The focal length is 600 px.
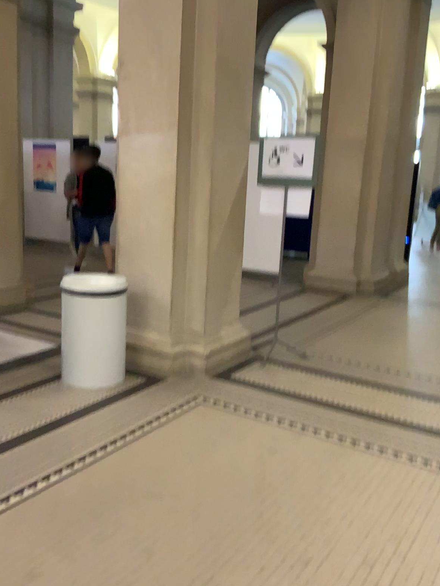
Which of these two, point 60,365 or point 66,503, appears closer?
point 66,503

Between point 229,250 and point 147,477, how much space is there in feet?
7.04

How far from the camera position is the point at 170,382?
434 cm

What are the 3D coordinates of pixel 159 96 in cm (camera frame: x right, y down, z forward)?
(-43, -139, 423)

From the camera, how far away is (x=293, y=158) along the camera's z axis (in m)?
4.79

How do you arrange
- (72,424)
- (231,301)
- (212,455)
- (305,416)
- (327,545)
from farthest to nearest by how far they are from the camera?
(231,301) > (305,416) > (72,424) > (212,455) > (327,545)

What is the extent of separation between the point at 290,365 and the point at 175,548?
256cm

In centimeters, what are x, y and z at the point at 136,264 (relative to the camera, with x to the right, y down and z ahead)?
(-63, -21, 455)

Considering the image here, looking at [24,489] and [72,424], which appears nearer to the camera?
[24,489]

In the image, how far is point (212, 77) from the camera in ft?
13.9

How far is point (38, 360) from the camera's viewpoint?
4657 millimetres

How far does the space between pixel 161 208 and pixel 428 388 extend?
2.37m

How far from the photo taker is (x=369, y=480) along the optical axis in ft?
10.0

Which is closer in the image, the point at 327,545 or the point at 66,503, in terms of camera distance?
the point at 327,545

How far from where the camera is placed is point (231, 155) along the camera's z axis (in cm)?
446

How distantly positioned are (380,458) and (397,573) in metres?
1.00

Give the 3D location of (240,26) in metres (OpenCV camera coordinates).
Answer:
(0.14, -1.88, 4.22)

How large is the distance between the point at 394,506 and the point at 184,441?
46.3 inches

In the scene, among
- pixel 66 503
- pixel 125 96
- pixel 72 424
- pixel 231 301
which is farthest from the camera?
pixel 231 301

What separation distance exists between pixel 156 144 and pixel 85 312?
1.31m

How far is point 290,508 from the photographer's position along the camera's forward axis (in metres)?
2.76

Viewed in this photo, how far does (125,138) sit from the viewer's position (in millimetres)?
4471

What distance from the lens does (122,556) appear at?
2.35 meters
